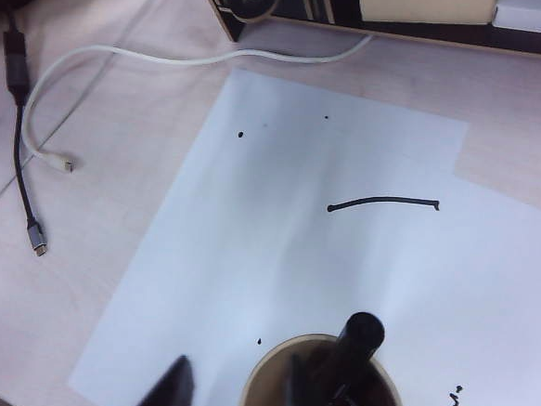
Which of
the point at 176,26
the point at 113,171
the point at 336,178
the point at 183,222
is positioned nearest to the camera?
the point at 336,178

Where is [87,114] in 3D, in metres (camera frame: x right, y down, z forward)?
(-0.180, -0.087, 0.423)

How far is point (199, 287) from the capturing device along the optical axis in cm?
32.9

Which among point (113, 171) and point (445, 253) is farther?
point (113, 171)

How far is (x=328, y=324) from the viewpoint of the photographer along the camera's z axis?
0.293m

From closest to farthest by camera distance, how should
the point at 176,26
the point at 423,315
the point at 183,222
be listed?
the point at 423,315 < the point at 183,222 < the point at 176,26

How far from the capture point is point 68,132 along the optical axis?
1.384ft

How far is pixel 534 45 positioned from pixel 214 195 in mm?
255

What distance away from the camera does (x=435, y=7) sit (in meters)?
0.284

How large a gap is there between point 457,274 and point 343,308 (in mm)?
79

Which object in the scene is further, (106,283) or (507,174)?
(106,283)

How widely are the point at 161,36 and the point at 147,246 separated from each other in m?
0.219

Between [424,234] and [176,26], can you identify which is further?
[176,26]

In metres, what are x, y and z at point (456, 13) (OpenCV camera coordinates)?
(0.126, -0.129, 0.283)

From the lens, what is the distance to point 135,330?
1.090 ft

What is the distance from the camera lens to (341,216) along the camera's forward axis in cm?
31.6

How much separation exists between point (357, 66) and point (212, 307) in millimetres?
229

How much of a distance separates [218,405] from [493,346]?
185 millimetres

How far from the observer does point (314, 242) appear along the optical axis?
0.316 m

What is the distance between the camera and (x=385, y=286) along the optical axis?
11.46 inches

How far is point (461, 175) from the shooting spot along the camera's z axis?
0.988 ft

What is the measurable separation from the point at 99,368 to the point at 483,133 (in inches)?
13.30

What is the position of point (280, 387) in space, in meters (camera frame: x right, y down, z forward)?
(0.005, 0.096, 0.221)
